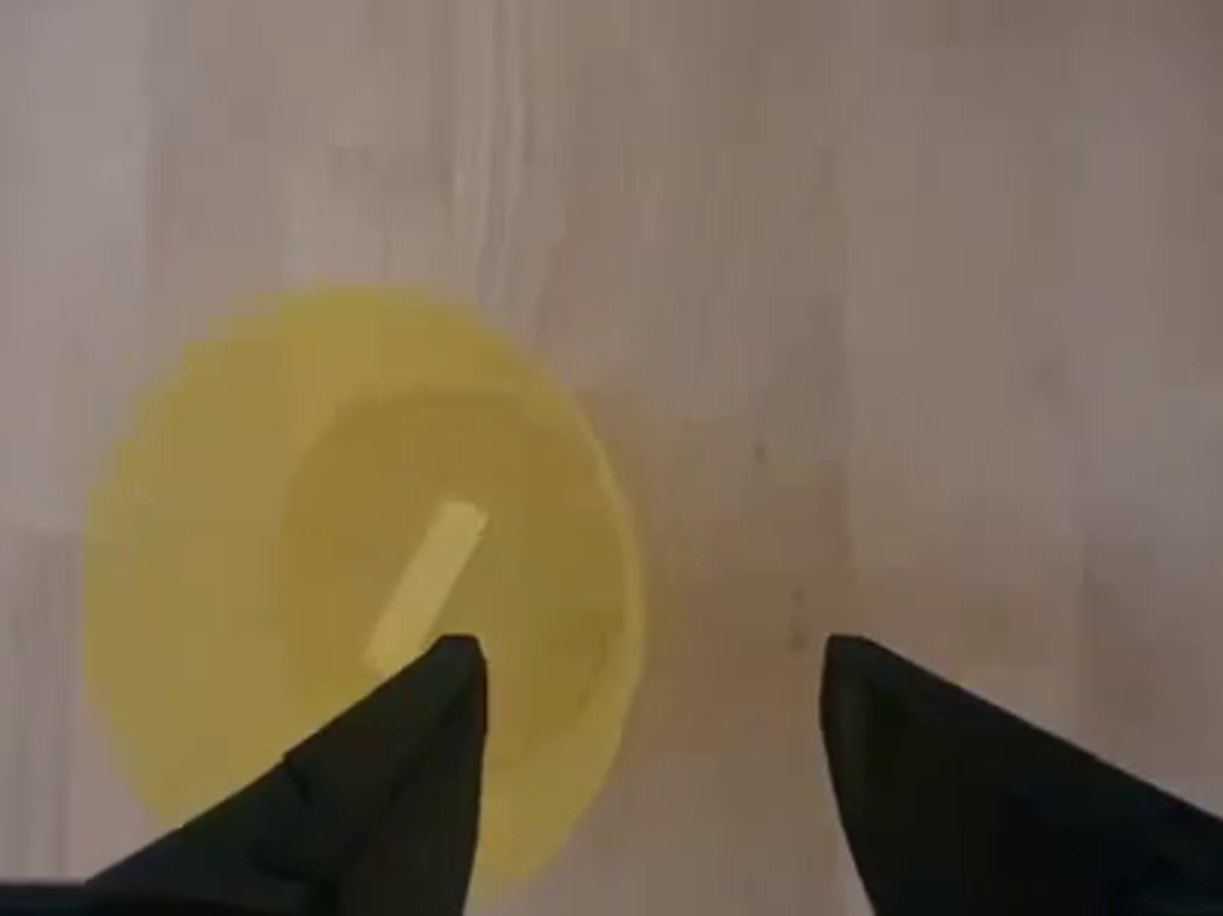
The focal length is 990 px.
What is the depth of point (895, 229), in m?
0.200
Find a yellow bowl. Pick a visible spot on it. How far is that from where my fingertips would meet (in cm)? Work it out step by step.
Where the fingertips would meet: at (671, 681), depth ≈ 11.0 cm
Yellow bowl: at (360, 500), depth ≈ 23.0 cm
Ahead = object depth - fingertip depth = 23.0 - 11.0 = 12.0 cm
Right of the fingertips ≈ -6.1 cm
Down from the fingertips ≈ -2.1 cm
Total distance = √(ahead² + right² + down²) = √(12.0² + (-6.1)² + (-2.1)²) = 13.6 cm
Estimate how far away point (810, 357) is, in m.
0.204
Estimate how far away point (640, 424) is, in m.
0.214
